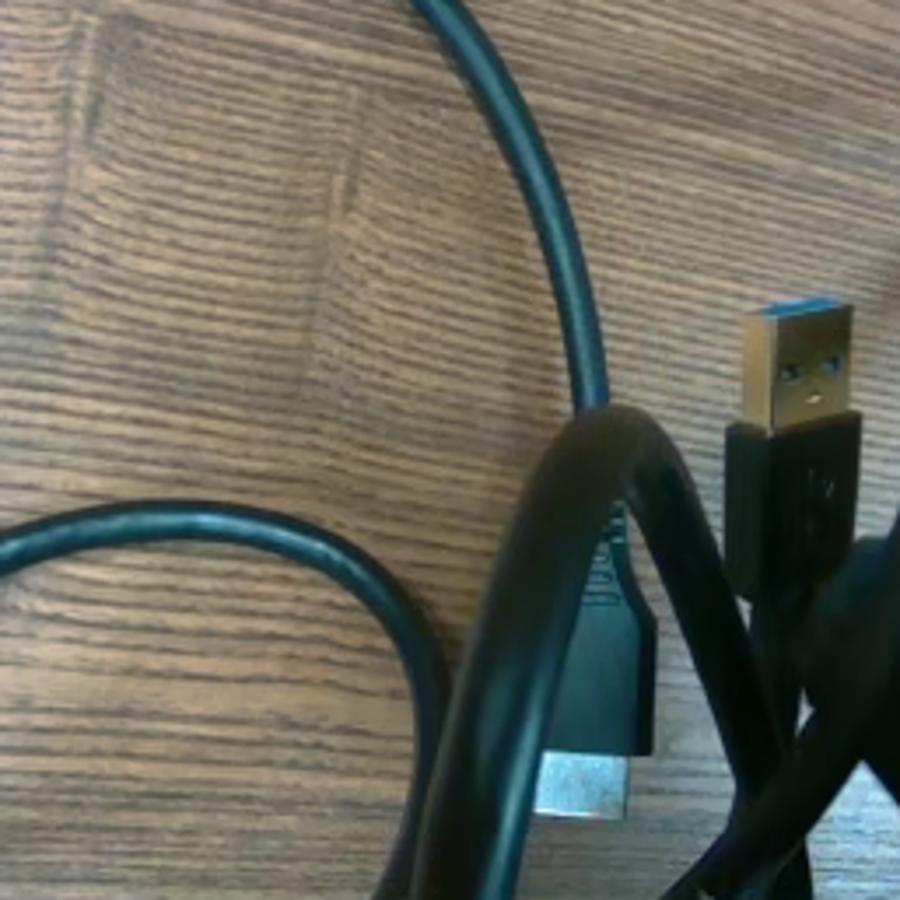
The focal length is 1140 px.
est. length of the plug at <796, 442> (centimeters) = 3
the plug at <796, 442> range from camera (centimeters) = 12
